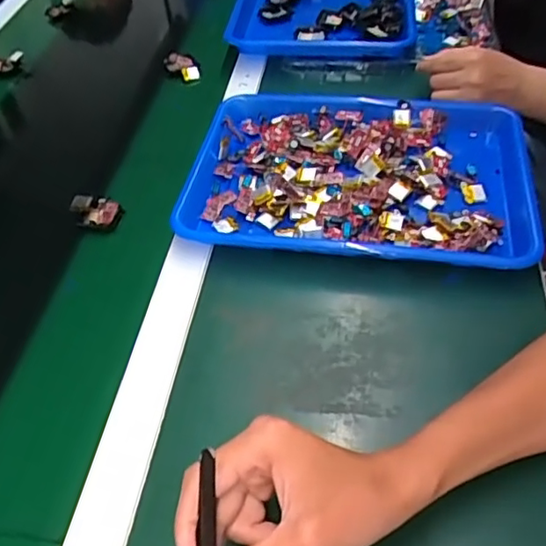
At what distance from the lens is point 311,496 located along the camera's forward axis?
0.314 metres

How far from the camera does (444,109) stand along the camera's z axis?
0.658m

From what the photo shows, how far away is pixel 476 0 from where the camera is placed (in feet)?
2.832

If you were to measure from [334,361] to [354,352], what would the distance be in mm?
20

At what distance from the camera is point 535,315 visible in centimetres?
49.0

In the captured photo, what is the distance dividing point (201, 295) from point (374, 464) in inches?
9.21

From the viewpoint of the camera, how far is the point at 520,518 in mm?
384

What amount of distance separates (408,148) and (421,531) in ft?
1.279

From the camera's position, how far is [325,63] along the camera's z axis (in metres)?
0.781

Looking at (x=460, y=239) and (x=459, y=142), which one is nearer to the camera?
(x=460, y=239)

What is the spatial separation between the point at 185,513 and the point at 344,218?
32.7 centimetres

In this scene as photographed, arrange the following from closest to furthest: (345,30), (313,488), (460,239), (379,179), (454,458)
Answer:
(313,488) < (454,458) < (460,239) < (379,179) < (345,30)

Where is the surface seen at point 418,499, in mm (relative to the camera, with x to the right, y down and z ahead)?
(83, 129, 342)

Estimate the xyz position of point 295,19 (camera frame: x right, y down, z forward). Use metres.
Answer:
(0.032, -0.361, 0.858)

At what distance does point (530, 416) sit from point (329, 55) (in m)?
0.551

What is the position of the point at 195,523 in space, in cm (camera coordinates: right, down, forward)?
(-4.1, 13.1, 31.4)

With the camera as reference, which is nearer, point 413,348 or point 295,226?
point 413,348

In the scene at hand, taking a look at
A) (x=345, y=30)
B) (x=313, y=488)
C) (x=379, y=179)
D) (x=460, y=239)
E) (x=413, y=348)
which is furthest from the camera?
(x=345, y=30)

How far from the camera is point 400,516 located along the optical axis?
1.099ft

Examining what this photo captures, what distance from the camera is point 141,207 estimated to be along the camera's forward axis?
93.0 cm

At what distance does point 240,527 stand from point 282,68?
61.7 cm

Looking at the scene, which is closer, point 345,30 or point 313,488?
point 313,488

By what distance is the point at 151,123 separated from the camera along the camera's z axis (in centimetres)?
82.6
